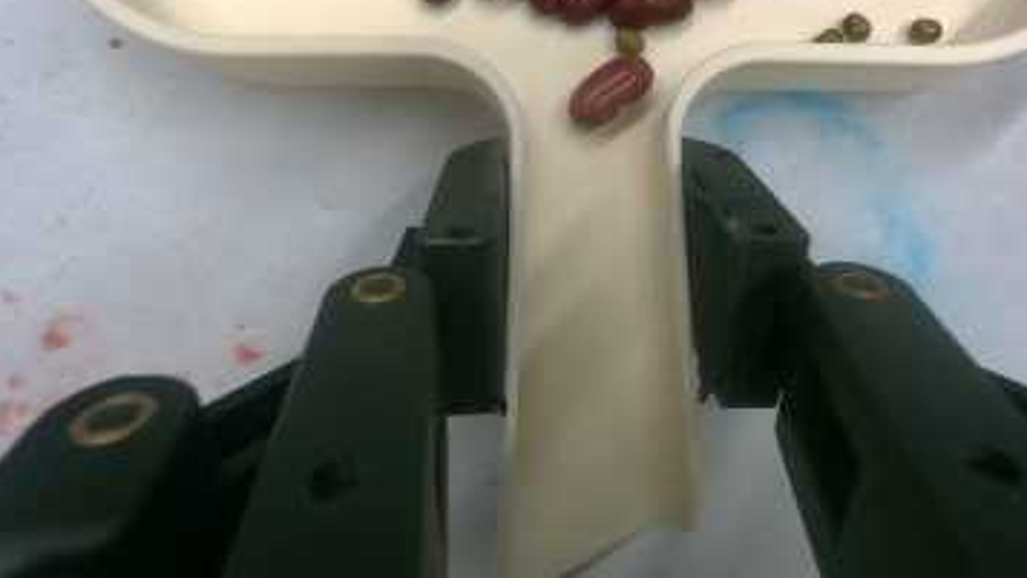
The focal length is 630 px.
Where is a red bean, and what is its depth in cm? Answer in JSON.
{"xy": [617, 84], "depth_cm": 10.1}
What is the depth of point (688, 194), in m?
0.088
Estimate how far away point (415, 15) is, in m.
0.108
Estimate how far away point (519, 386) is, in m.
0.099
